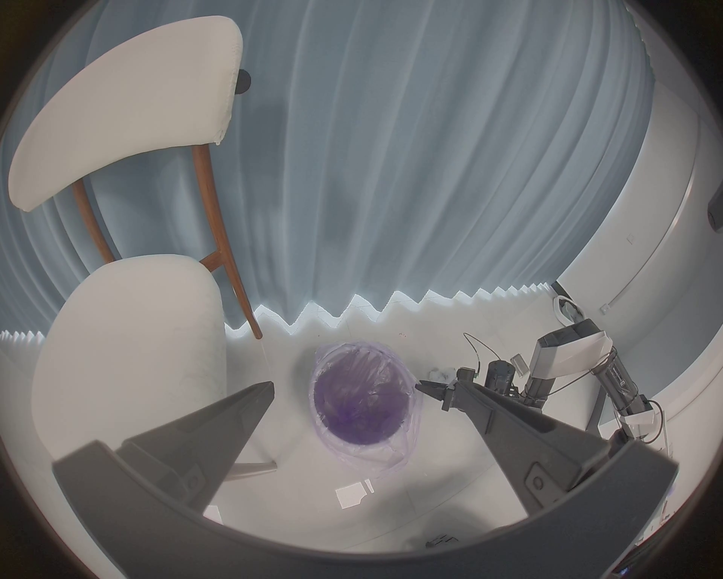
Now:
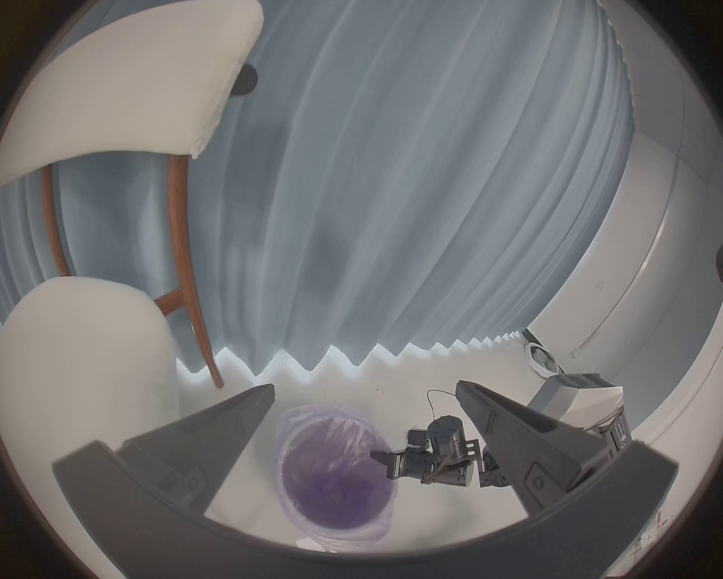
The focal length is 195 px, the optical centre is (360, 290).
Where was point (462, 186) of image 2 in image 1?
[461, 129]
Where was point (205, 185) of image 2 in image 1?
[224, 164]
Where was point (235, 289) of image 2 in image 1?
[263, 248]
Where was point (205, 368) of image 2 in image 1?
[245, 323]
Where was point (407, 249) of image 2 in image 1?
[415, 196]
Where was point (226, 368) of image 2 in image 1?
[264, 322]
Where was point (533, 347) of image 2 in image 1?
[562, 300]
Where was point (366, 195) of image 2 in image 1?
[366, 149]
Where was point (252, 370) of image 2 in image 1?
[286, 320]
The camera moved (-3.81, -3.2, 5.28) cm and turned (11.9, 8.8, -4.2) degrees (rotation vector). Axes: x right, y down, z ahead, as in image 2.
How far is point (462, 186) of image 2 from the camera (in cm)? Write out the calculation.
Same point in image 1: (461, 129)
Lens distortion: too large to triangulate
Depth ≈ 38.1 cm
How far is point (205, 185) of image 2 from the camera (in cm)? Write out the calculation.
Same point in image 1: (224, 164)
Lens distortion: too large to triangulate
Depth ≈ 26.8 cm
